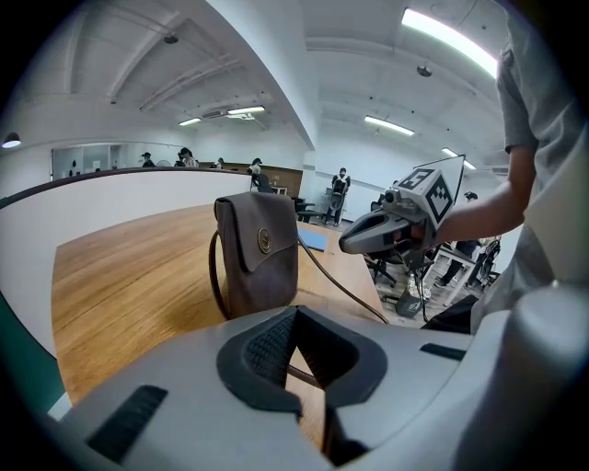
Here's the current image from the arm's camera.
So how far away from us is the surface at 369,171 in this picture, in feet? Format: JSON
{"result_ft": 12.6}

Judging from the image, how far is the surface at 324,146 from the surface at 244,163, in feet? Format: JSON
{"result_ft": 9.9}

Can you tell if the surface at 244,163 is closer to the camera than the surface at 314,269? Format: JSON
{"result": false}

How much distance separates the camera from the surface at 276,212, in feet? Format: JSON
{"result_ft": 0.8}

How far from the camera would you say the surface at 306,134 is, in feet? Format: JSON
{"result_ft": 9.2}

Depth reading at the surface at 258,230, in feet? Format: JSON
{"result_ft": 0.7}

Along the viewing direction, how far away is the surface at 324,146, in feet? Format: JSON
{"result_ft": 13.1}

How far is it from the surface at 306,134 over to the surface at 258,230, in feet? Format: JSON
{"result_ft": 11.6}

